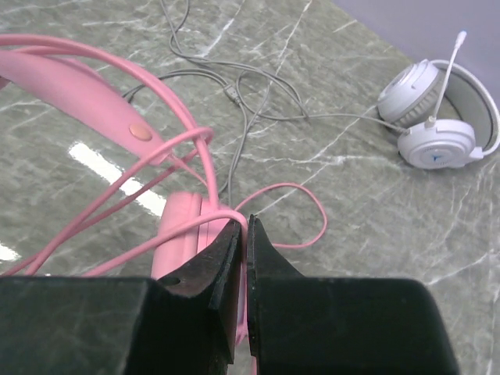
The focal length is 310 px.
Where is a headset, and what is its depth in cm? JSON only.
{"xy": [434, 144], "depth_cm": 41.7}
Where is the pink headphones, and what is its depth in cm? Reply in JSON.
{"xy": [59, 81], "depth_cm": 15.3}
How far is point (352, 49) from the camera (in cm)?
54.5
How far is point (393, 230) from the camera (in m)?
0.454
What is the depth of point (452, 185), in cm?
50.2
